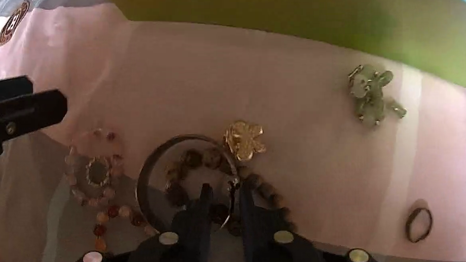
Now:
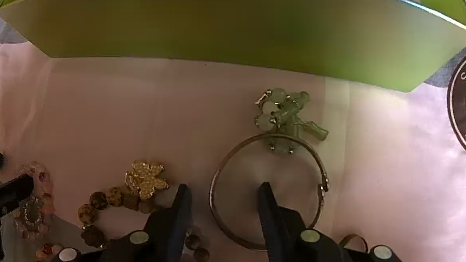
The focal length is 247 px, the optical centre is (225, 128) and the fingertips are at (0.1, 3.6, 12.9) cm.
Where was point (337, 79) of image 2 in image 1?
[410, 66]
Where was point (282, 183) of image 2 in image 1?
[366, 152]
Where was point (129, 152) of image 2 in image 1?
[221, 115]
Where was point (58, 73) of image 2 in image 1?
[141, 34]
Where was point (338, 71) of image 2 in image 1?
[411, 60]
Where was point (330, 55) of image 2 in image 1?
[405, 43]
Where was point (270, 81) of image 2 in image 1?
[357, 60]
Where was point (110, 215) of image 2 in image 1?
[199, 177]
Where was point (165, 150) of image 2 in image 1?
[263, 114]
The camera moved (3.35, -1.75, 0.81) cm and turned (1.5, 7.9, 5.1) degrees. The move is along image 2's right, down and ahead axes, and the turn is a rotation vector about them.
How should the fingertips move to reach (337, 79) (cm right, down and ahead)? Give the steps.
In image 1: (410, 66)
Lens distortion: too large to triangulate
Estimated depth ≈ 13.4 cm
Right of the camera ≈ 6.7 cm
Down from the camera ≈ -2.9 cm
From the fingertips = (right, down, depth) − fingertips = (6.7, -2.9, 13.4) − (0.1, 3.6, 12.9) = (6.6, -6.5, 0.5) cm
Between the fingers? no
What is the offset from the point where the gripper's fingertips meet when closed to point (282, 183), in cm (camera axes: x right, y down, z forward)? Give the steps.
In image 1: (366, 152)
Lens distortion: too large to triangulate
Estimated depth ≈ 12.2 cm
Right of the camera = (x − centre x) × depth / focal length = (282 − 225) × 12.2 / 247 = 2.8 cm
Down from the camera = (y − centre y) × depth / focal length = (183 − 128) × 12.2 / 247 = 2.7 cm
From the fingertips = (right, down, depth) − fingertips = (2.8, 2.7, 12.2) − (0.1, 3.6, 12.9) = (2.7, -0.9, -0.7) cm
Between the fingers? maybe
